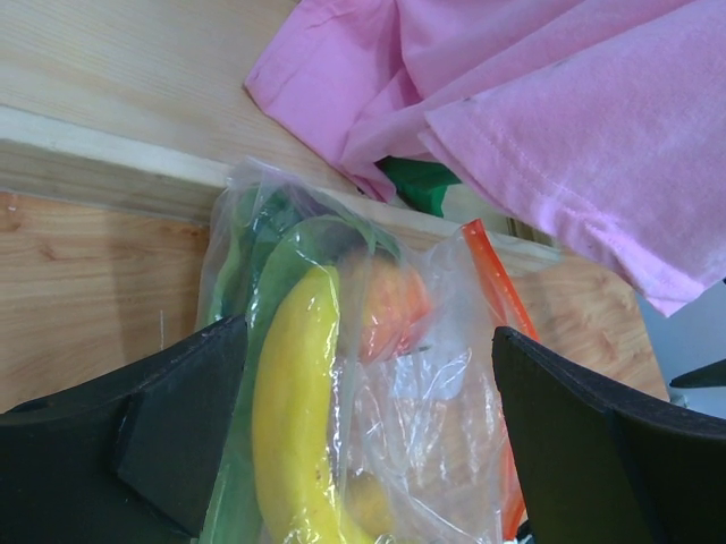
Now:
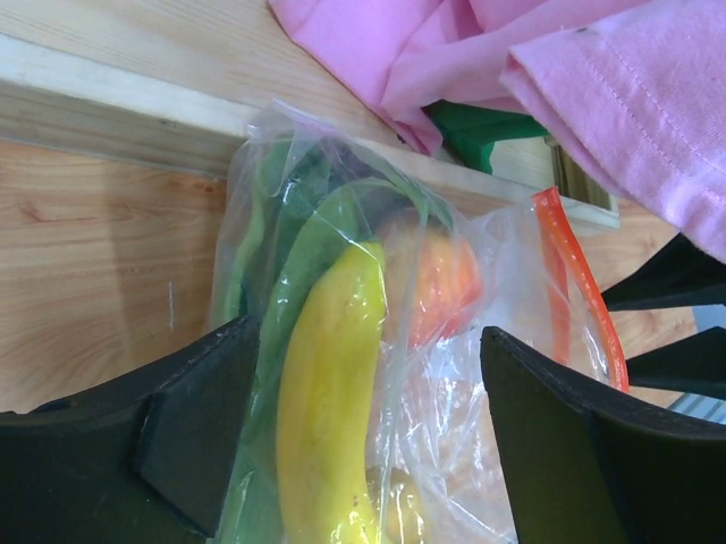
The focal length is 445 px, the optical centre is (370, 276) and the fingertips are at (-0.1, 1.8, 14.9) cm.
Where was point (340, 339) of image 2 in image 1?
[302, 339]
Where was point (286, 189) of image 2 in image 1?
[255, 220]
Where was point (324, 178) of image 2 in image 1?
[289, 216]
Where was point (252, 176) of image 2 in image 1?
[229, 214]
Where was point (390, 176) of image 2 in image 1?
[342, 214]
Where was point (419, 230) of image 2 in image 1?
[367, 256]
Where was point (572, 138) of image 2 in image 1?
[467, 174]
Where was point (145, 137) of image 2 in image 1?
[144, 190]
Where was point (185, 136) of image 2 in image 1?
[176, 188]
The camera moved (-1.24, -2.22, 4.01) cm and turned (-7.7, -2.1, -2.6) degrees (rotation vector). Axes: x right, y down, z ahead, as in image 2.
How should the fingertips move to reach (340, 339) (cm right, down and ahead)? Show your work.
In image 1: (302, 339)
Lens distortion: small
Without the rotation = (302, 339) rotated by (7.7, 2.1, 2.6) degrees = (318, 276)
Disparity in y = 276 - 339 = -63 px
Pixels from centre = 276 - 276 = 0 px
Depth = (focal length · move down - pixels from centre · move ahead) / disparity = (445 · (-2.22) - 0 · 4.01) / (-63) = (-987.9 - 0) / (-63) = -987.9 / (-63) = 15.7 cm
Right of the camera = (x - centre x) · depth / focal length = (340 - 370) · 15.7 / 445 = -1.1 cm
Down from the camera = (y - centre y) · depth / focal length = (339 - 276) · 15.7 / 445 = 2.2 cm
From the fingertips = (right, down, depth) - fingertips = (-1.1, 2.2, 15.7) - (-0.1, 1.8, 14.9) = (-1.0, 0.4, 0.8) cm
Between the fingers? yes
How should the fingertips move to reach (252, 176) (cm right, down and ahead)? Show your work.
In image 1: (229, 214)
Lens distortion: small
Without the rotation = (229, 214) rotated by (7.7, 2.1, 2.6) degrees = (247, 146)
Disparity in y = 146 - 176 = -30 px
Pixels from centre = 146 - 276 = -130 px
Depth = (focal length · move down - pixels from centre · move ahead) / disparity = (445 · (-2.22) - (-130) · 4.01) / (-30) = (-987.9 - (-521.3)) / (-30) = -466.6 / (-30) = 15.6 cm
Right of the camera = (x - centre x) · depth / focal length = (252 - 370) · 15.6 / 445 = -4.1 cm
Down from the camera = (y - centre y) · depth / focal length = (176 - 276) · 15.6 / 445 = -3.5 cm
From the fingertips = (right, down, depth) - fingertips = (-4.1, -3.5, 15.6) - (-0.1, 1.8, 14.9) = (-4.0, -5.3, 0.7) cm
Between the fingers? no
